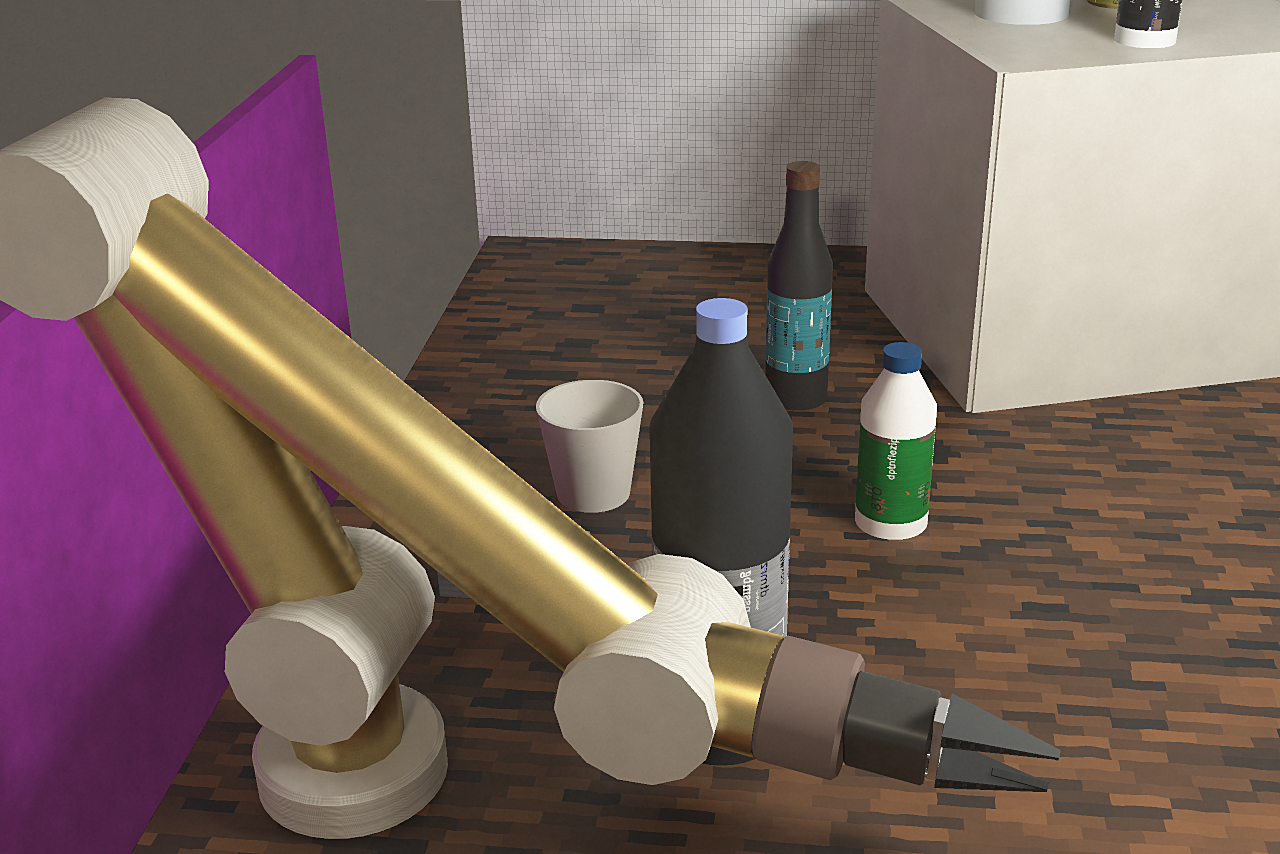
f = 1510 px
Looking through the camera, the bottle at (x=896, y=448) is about 1.19 meters away.
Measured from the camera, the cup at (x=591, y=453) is 1.24 meters away.
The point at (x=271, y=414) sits 0.83 meters from the camera.
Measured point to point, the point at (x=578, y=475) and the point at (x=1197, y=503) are 0.52 meters apart.
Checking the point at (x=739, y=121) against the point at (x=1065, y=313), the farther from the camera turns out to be the point at (x=739, y=121).
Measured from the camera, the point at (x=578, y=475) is 1.25 meters away.
